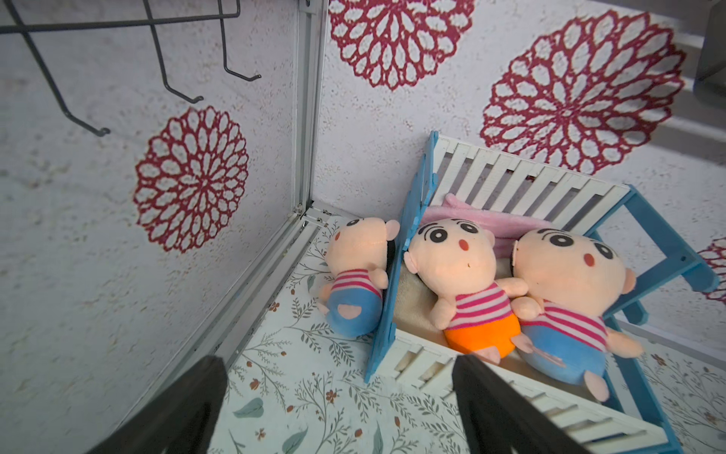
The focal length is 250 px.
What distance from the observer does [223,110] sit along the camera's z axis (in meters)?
0.303

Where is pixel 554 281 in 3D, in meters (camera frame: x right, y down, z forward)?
(0.246, 0.063, 0.299)

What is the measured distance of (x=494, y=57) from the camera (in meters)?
0.355

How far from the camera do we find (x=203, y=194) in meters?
0.316

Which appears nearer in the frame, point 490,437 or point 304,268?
point 490,437

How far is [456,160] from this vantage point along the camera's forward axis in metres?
0.413

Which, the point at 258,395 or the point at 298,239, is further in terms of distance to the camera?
the point at 298,239

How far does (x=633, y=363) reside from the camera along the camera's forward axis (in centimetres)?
30.1

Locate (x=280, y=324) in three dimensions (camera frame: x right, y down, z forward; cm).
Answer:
(-9.4, 13.4, 36.6)

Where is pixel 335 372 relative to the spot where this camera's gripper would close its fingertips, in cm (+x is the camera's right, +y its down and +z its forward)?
(-1.3, 13.0, 23.7)

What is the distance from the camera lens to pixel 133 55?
0.199 m

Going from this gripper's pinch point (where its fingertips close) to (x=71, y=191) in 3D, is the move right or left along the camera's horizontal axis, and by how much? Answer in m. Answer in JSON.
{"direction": "left", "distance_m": 0.205}

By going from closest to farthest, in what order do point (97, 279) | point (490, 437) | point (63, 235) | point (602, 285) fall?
point (490, 437), point (63, 235), point (97, 279), point (602, 285)

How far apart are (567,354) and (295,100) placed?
495mm

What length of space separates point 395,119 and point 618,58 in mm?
283

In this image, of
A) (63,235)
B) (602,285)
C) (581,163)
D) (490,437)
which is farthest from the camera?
(581,163)

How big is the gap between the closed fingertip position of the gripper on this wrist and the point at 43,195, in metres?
0.235

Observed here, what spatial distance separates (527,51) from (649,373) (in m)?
0.478

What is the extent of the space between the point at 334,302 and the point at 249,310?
0.465ft

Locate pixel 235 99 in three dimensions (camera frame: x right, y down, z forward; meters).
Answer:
(-0.136, -0.145, 0.316)

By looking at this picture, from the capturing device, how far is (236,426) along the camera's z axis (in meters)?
0.282

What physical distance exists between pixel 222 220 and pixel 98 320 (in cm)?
16.3

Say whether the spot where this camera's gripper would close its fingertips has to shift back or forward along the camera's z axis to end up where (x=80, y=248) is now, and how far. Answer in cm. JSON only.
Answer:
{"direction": "forward", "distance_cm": 11.2}

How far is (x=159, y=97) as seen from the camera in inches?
8.97

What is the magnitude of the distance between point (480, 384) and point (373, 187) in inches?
18.33

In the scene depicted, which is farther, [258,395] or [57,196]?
[258,395]

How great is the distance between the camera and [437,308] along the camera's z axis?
1.027ft
